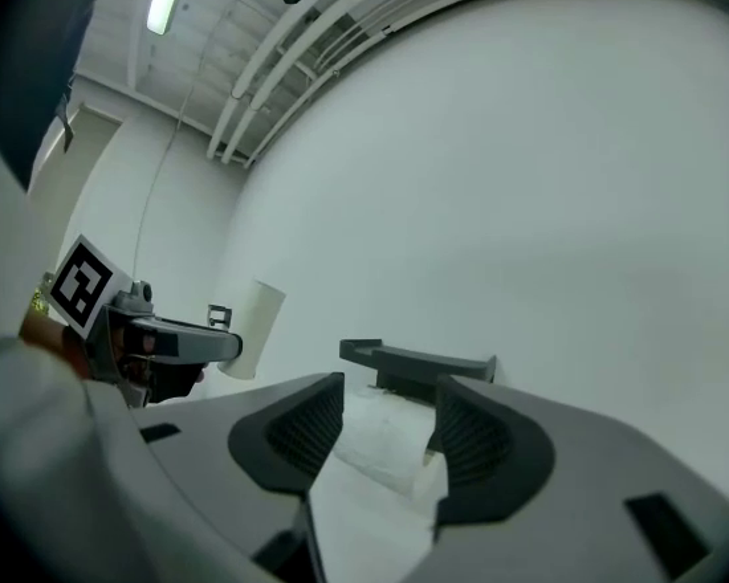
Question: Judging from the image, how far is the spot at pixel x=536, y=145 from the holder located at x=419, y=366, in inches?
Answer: 14 inches

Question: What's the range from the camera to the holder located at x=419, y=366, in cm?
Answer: 17 centimeters

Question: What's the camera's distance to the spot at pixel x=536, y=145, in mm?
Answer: 195 millimeters

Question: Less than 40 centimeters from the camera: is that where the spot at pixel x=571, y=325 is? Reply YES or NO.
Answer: YES

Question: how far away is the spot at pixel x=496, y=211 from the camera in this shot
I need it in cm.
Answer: 23 centimeters

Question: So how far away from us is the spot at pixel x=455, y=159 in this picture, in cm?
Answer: 29 centimeters

